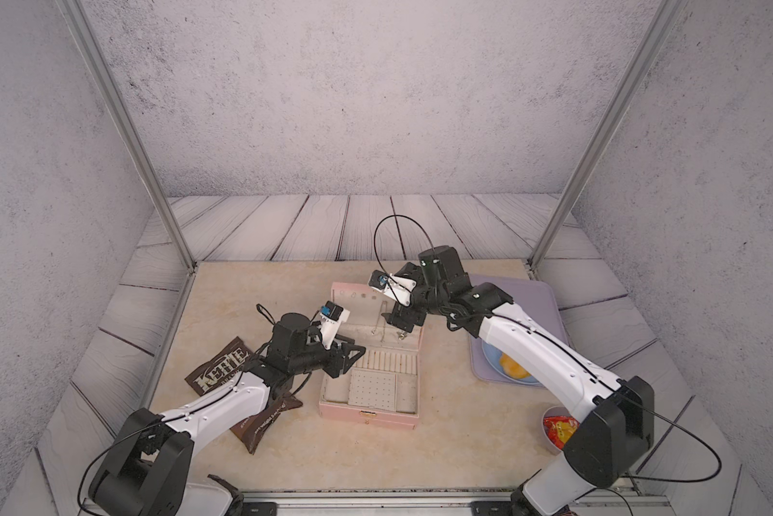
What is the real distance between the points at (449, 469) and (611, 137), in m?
0.90
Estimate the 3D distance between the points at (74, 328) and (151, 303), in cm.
29.5
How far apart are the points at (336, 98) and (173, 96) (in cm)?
38.7
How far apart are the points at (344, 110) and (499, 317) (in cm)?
64.2
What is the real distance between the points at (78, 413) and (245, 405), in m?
0.44
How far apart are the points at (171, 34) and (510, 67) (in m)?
0.75
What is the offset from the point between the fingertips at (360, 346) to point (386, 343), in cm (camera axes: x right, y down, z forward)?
7.0, 1.0, 11.5
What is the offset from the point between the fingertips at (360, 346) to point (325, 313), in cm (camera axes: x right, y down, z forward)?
-7.5, -8.0, -8.9
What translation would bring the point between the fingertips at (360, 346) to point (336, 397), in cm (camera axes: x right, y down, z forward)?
-5.5, 12.9, 5.6
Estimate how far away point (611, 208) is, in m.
0.92
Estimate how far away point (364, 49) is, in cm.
80.1
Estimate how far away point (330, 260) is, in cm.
126.9
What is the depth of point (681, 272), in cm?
73.2
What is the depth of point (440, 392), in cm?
93.2
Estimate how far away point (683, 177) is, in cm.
72.5
